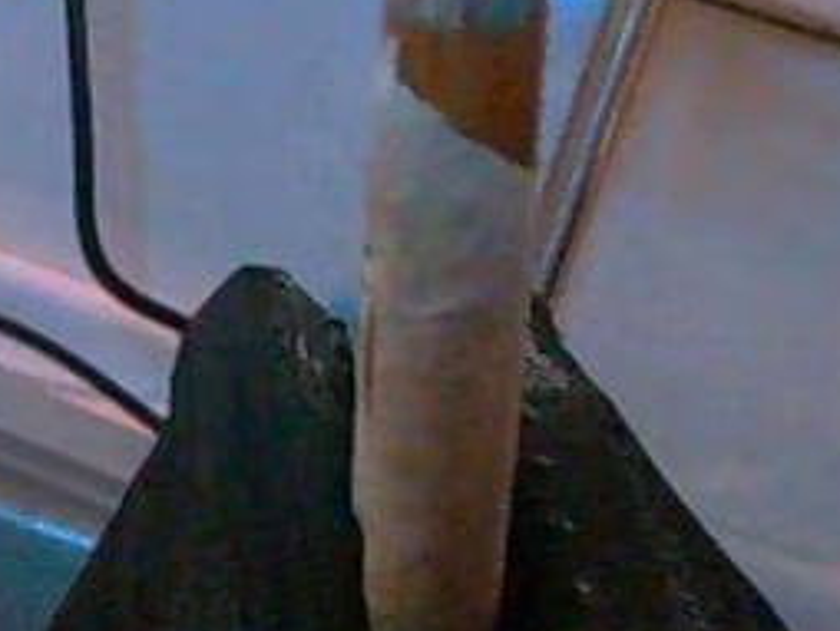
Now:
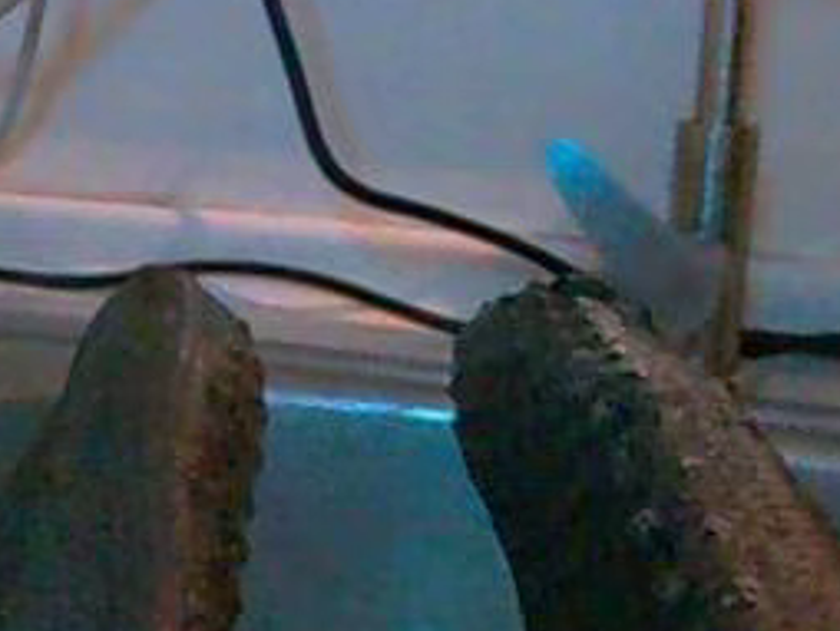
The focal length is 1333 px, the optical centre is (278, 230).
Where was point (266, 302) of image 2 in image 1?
[0, 361]
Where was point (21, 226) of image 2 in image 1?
out of view
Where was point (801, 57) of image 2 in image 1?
[626, 260]
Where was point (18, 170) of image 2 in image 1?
out of view
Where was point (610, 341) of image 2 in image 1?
on the gripper
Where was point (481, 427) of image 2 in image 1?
on the gripper
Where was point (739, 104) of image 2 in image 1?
[548, 303]
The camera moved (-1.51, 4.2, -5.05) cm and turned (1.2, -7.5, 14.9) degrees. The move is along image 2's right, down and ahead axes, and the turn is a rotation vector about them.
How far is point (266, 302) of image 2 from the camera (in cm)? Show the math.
In image 1: (0, 361)
Lens distortion: small
With the camera's turn undone = (0, 361) rotated by (-1.2, 7.5, -14.9) degrees = (222, 430)
Parallax in y = 430 - 302 = 128 px
Pixels from centre = 430 - 230 = 200 px
Depth = (focal length · move down - pixels from centre · move ahead) / parallax = (1333 · 4.2 - 200 · (-5.05)) / 128 = (5598.6 - (-1010)) / 128 = 6608.6 / 128 = 51.6 cm
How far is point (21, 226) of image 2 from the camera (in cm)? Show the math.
In image 1: out of view, so can't triangulate
Estimated depth ≈ 55.6 cm
